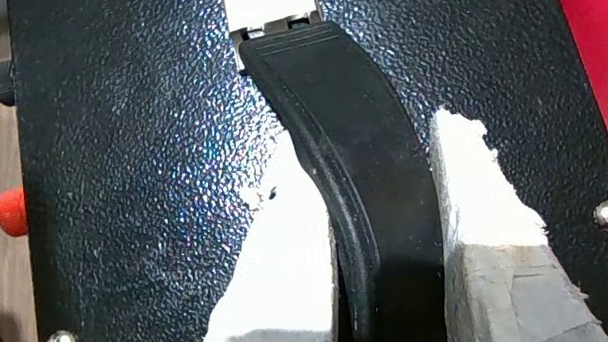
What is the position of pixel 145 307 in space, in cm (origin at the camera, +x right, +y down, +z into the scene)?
(-3.7, 3.2, 12.6)

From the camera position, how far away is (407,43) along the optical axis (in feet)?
0.42

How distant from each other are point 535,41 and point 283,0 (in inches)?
2.51

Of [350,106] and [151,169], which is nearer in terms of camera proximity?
[350,106]

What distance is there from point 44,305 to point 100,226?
0.02 metres

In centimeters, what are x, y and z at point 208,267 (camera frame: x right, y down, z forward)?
(-2.3, 2.3, 12.5)

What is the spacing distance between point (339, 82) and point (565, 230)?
0.06 metres

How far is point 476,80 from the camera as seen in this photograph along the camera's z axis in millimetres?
124

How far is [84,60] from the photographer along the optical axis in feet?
0.47

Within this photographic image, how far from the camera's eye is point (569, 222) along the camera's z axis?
11.5 centimetres

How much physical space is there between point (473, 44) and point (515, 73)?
13mm

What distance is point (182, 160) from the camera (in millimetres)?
132

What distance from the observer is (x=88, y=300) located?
0.13 m

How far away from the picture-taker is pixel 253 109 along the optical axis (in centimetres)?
13.1

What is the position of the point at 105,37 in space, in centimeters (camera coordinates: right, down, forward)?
(-5.3, -3.6, 14.2)

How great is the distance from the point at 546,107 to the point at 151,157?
0.10 metres

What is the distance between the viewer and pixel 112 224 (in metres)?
0.13

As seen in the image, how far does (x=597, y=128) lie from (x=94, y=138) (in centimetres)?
12.6

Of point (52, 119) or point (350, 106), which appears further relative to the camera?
point (52, 119)

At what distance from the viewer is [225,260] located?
0.12 m

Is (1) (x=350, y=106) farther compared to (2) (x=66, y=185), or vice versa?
(2) (x=66, y=185)
